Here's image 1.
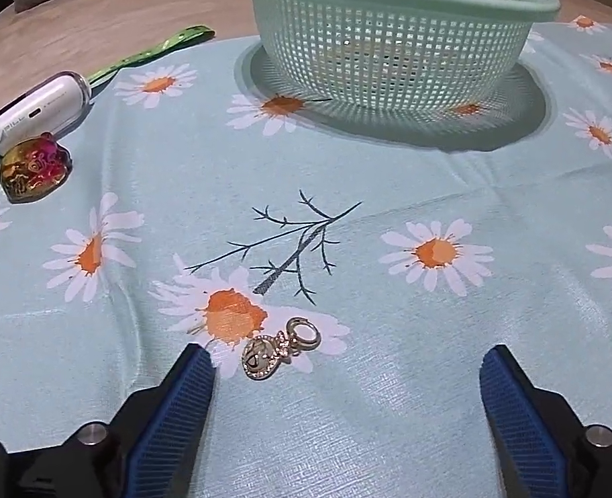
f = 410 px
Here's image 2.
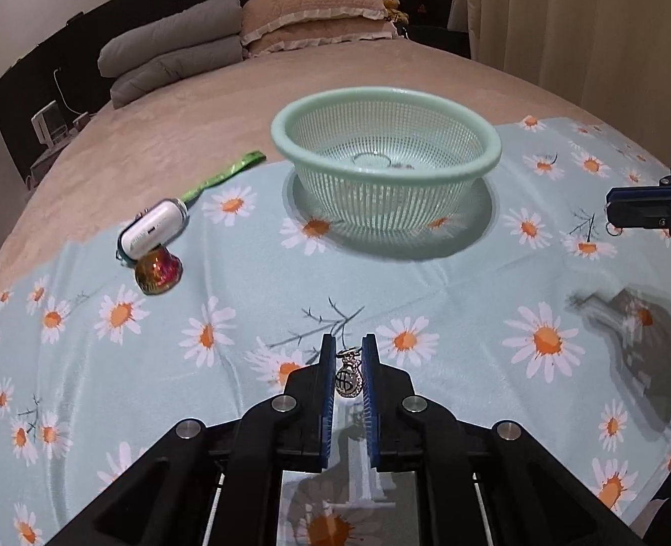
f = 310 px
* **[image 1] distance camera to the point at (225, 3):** 413 mm.
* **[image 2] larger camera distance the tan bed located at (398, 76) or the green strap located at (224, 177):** The tan bed.
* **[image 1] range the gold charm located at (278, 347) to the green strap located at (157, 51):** 272 mm.
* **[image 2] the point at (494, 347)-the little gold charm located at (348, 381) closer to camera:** The little gold charm located at (348, 381).
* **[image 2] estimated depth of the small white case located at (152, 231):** 269 mm.
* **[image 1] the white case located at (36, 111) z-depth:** 220 mm.
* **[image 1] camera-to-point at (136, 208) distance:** 170 mm.
